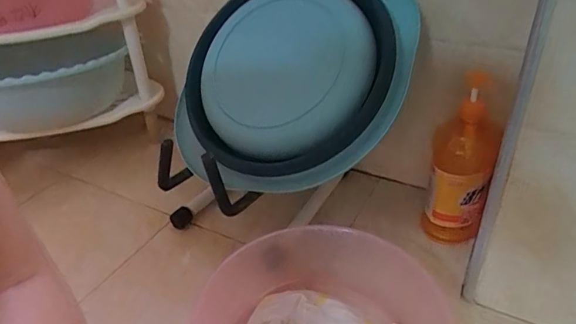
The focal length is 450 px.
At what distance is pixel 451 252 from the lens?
0.733 m

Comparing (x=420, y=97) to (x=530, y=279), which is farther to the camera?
(x=420, y=97)

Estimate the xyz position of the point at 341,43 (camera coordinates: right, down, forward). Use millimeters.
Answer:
(77, -169, 635)

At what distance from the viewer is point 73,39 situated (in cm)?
96.9

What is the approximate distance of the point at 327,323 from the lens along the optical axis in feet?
1.877

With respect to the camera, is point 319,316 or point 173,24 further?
point 173,24

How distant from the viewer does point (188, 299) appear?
2.191ft

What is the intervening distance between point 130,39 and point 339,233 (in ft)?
1.946

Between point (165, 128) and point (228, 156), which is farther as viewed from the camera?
point (165, 128)

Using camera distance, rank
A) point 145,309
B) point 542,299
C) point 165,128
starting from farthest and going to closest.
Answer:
point 165,128, point 145,309, point 542,299

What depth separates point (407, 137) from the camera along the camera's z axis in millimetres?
792

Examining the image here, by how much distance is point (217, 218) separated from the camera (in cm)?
80.3

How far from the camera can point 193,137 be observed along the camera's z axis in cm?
70.1

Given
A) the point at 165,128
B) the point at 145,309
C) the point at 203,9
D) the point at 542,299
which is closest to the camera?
the point at 542,299

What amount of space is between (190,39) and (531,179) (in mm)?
702

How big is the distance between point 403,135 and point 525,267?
303 millimetres

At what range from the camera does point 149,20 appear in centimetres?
97.8

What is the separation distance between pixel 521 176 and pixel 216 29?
0.492 m

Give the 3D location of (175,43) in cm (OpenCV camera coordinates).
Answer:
(-24.5, -25.8, 96.6)

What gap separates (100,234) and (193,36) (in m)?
0.437

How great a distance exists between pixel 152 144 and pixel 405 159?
0.551 m

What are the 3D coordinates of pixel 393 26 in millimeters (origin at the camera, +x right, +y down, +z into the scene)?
(144, -186, 609)

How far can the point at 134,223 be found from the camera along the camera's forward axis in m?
0.827
